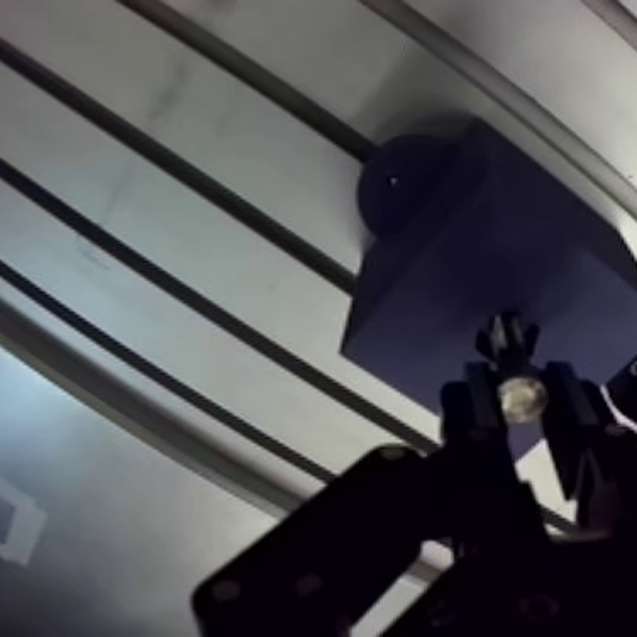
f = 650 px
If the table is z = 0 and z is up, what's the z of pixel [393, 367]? 71 millimetres
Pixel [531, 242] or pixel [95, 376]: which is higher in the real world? Pixel [531, 242]
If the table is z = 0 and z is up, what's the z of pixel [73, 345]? 0 millimetres
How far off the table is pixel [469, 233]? 71 millimetres
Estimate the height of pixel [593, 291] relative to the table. 70 millimetres
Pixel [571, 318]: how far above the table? 70 millimetres
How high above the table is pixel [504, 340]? 76 millimetres
